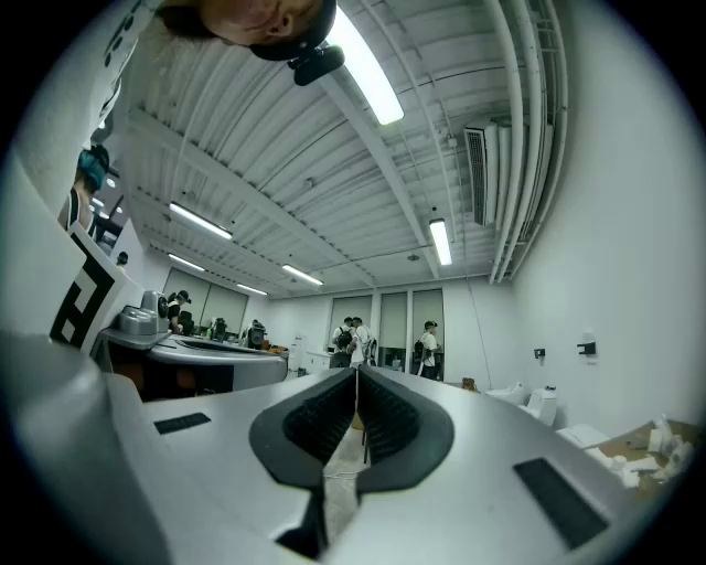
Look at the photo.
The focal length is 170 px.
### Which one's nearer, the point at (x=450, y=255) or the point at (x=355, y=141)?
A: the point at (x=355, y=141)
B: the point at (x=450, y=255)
A: the point at (x=355, y=141)

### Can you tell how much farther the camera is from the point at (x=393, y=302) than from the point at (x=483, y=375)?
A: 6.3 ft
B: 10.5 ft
A: 6.3 ft

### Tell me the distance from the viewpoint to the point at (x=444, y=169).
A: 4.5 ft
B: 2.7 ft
A: 4.5 ft

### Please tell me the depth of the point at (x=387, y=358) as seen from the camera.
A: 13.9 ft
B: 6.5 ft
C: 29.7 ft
A: 13.9 ft

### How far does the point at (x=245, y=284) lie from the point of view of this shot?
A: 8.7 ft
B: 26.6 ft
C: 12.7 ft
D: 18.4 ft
D: 18.4 ft

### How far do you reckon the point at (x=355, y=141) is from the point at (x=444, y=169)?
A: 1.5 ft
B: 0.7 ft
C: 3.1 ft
C: 3.1 ft

